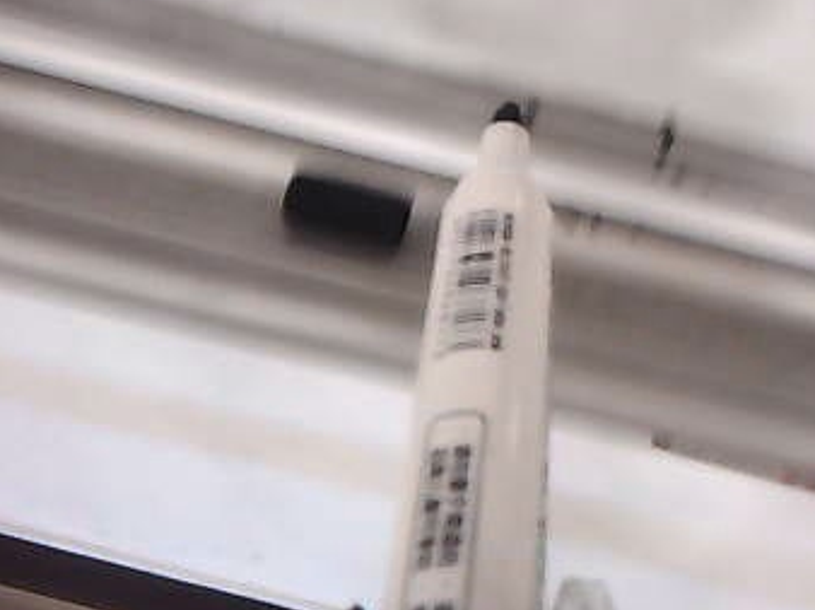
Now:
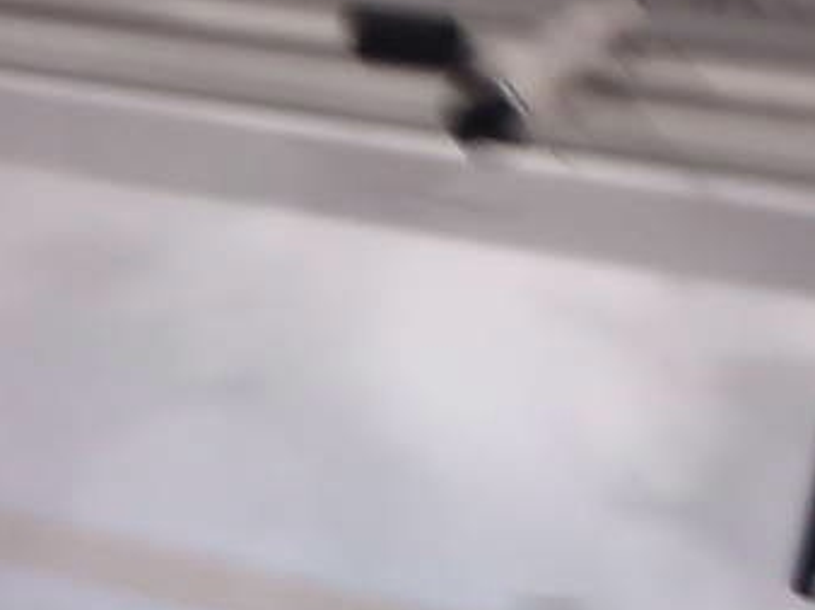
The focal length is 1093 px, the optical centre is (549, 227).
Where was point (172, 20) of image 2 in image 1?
[72, 135]
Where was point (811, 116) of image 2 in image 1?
[762, 323]
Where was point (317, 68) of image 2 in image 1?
[262, 293]
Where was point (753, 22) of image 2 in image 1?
[716, 216]
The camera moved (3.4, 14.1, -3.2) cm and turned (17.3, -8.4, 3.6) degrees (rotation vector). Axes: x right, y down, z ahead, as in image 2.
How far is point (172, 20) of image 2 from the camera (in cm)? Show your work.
Same point in image 1: (72, 135)
Lens distortion: small
With the camera's turn undone = (72, 135) rotated by (-17.3, 8.4, -3.6) degrees = (250, 490)
Parallax in y = 490 − 20 = 470 px
Pixels from centre = 490 − 227 = 263 px
Depth = (focal length × move down − pixels from centre × move ahead) ÷ parallax = (1093 × 14.1 − 263 × (-3.2)) ÷ 470 = (15411.3 − (-841.6)) ÷ 470 = 16252.9 ÷ 470 = 34.6 cm
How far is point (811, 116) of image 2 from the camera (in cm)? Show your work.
Same point in image 1: (762, 323)
Lens distortion: small
With the camera's turn undone = (762, 323) rotated by (-17.3, 8.4, -3.6) degrees = (977, 667)
Parallax in y = 667 − 116 = 551 px
Pixels from centre = 667 − 227 = 440 px
Depth = (focal length × move down − pixels from centre × move ahead) ÷ parallax = (1093 × 14.1 − 440 × (-3.2)) ÷ 551 = (15411.3 − (-1408)) ÷ 551 = 16819.3 ÷ 551 = 30.5 cm
